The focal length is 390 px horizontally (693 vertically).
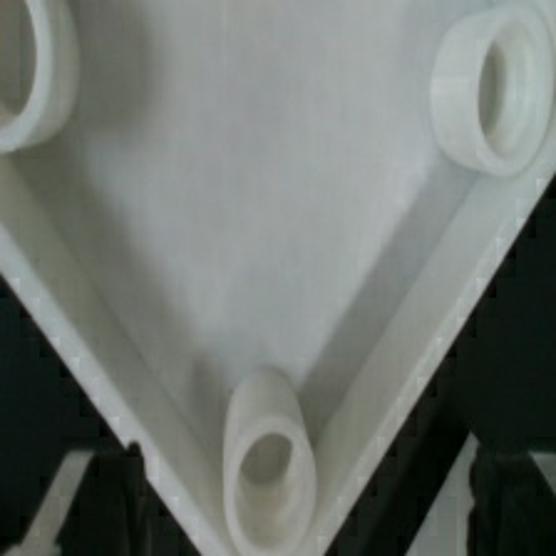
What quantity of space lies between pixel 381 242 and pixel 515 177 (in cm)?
5.4

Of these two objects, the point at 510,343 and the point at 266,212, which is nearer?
the point at 266,212

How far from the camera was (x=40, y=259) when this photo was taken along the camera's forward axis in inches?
5.29

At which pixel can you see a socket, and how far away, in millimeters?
[269,462], 167 millimeters

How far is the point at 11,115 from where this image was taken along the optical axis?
0.13 m

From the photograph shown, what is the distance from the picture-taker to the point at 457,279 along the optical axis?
0.16 meters

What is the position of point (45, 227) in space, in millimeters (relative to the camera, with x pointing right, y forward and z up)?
(-83, 139, 9)

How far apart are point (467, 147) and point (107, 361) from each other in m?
0.14

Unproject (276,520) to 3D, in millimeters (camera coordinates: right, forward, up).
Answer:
(-2, 169, -60)

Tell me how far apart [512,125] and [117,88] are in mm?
149

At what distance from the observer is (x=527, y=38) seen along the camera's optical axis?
0.14 meters

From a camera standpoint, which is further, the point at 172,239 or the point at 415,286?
the point at 415,286

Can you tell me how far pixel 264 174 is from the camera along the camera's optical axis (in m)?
0.15

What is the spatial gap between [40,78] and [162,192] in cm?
4.2

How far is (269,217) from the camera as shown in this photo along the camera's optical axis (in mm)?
154

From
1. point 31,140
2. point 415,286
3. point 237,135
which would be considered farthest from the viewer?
point 415,286

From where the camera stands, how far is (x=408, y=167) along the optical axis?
16.2cm

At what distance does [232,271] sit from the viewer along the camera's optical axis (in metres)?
0.15
